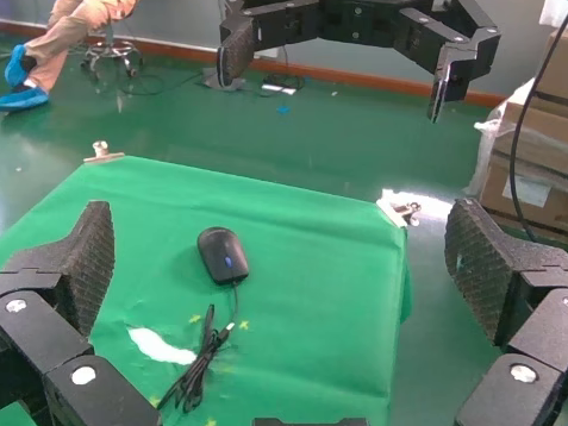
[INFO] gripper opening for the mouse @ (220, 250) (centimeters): 5.5
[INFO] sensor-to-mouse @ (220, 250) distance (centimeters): 73.7
